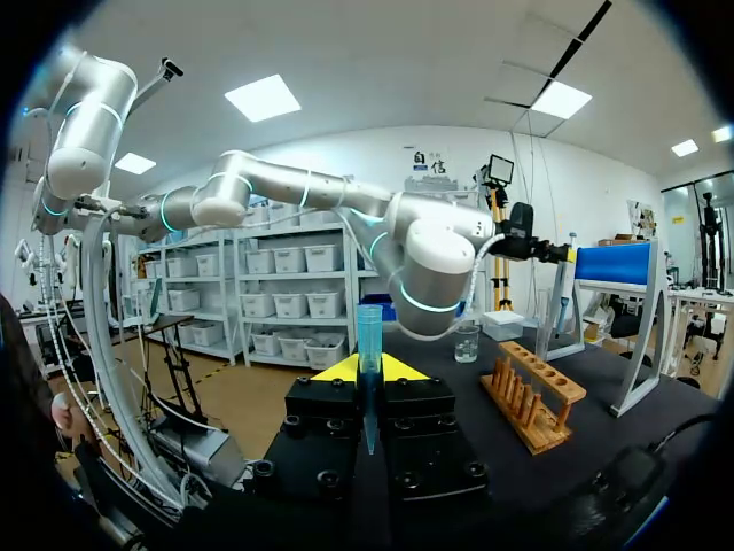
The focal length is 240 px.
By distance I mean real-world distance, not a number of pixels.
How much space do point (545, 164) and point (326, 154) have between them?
281.2 centimetres

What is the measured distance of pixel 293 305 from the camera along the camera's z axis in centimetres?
209.7

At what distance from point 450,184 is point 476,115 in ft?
3.026

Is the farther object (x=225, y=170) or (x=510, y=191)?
(x=510, y=191)

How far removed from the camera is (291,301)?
6.874ft

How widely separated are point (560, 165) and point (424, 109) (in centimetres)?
201.0

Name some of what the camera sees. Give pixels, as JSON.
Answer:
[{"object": "small clear glass beaker", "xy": [467, 342]}]

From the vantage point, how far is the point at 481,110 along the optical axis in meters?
2.066

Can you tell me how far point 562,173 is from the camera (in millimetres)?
2313

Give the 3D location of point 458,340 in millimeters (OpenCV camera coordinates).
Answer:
(213, 178, 552)

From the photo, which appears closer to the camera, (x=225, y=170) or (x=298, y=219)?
(x=225, y=170)

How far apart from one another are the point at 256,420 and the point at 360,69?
2833 mm

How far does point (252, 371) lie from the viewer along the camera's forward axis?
2.031 meters

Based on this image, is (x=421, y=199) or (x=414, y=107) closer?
(x=421, y=199)

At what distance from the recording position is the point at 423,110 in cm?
219.3

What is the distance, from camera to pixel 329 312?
6.879 ft

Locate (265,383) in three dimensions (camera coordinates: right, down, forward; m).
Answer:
(-0.934, 1.017, 1.804)

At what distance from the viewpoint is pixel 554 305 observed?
17.49 inches
